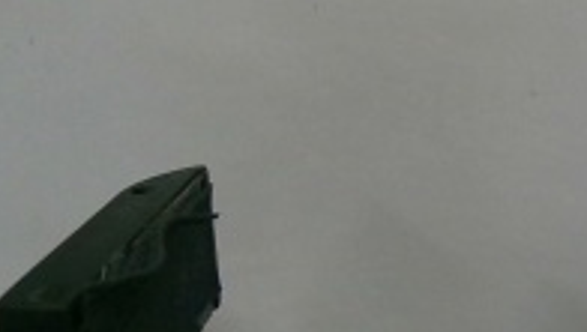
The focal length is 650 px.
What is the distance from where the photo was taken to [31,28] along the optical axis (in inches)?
6.55

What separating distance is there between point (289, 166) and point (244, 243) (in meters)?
0.019

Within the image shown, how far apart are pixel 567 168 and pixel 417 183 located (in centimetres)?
3.2

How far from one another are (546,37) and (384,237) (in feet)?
0.211

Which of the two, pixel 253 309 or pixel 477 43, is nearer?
pixel 253 309

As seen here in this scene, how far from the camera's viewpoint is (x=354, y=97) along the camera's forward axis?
5.77 inches

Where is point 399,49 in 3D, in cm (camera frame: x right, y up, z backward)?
(2.5, 2.8, -15.1)

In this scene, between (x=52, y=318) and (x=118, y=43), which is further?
(x=118, y=43)

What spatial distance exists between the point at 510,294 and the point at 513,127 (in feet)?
0.126

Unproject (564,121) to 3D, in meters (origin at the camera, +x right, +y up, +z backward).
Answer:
(0.060, 0.010, -0.137)

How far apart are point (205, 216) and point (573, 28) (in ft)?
0.340

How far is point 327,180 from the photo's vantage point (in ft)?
0.451

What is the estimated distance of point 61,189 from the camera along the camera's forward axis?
5.70 inches

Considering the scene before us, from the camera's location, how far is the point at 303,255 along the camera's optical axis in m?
0.130

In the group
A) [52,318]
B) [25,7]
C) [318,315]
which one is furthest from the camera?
[25,7]

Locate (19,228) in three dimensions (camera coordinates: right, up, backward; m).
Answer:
(-0.053, -0.012, -0.142)

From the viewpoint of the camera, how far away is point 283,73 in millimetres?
152

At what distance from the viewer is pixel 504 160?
0.134 metres

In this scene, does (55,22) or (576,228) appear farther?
(55,22)

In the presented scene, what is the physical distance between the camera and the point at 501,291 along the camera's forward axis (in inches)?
4.77

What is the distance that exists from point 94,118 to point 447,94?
0.255ft

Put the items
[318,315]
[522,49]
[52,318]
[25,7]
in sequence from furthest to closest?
1. [25,7]
2. [522,49]
3. [318,315]
4. [52,318]

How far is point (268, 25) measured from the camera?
6.26 inches
